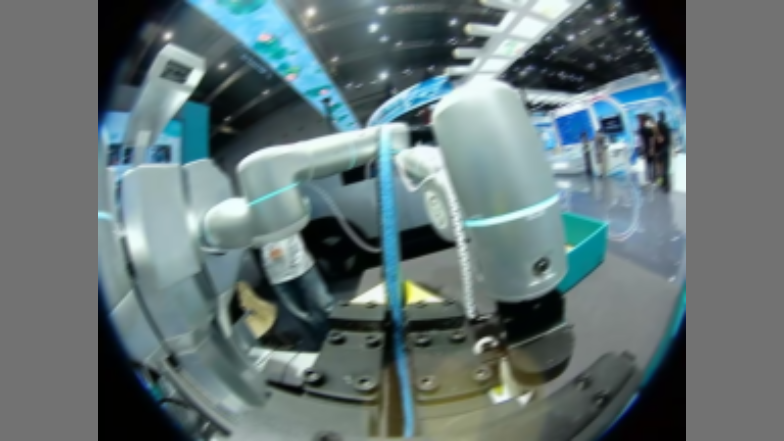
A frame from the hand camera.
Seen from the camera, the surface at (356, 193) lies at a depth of 2.62m.
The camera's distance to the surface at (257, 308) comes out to 1.27m.
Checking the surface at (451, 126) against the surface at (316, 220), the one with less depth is the surface at (451, 126).
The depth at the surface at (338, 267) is 2.87m.
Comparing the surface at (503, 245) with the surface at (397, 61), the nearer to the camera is the surface at (503, 245).
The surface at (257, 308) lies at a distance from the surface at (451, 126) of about 1.96m.
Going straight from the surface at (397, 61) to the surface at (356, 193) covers 5.28m.
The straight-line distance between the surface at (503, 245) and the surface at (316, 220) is 2.82m.
